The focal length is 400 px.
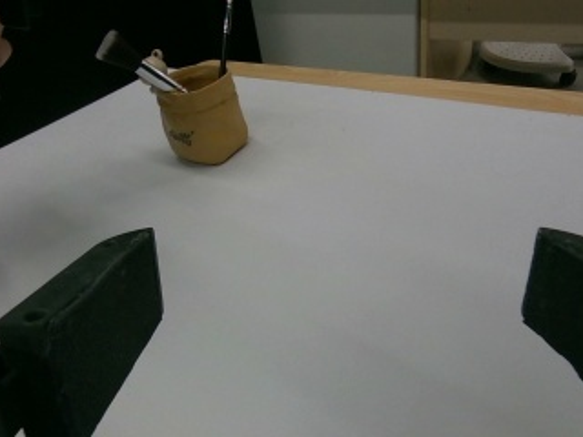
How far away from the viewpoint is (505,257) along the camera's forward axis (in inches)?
9.61

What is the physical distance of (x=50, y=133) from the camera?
550 millimetres

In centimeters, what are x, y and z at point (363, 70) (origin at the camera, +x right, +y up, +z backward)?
(29.0, 59.6, -157.5)

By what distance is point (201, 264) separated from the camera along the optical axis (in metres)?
0.29

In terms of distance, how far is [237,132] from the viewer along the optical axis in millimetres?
395

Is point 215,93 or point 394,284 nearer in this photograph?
point 394,284

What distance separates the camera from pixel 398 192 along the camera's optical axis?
0.31m

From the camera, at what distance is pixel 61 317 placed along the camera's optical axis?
0.191 feet

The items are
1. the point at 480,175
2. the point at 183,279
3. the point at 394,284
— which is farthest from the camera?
the point at 480,175

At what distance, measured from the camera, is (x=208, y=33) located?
57.41 inches

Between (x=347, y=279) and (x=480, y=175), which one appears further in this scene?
(x=480, y=175)

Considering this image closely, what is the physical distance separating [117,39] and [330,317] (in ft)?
0.92

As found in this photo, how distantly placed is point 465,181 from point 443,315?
0.13m

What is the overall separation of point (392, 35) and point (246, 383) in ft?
4.90

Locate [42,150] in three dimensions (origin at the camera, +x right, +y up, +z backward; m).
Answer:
(-0.315, 0.087, -0.509)

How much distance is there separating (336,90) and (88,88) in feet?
3.21

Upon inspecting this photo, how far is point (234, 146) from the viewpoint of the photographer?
39.7cm

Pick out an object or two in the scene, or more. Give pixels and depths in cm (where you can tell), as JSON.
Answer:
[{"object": "flat brush", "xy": [130, 60], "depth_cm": 33.6}, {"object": "thin brush", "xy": [225, 33]}]
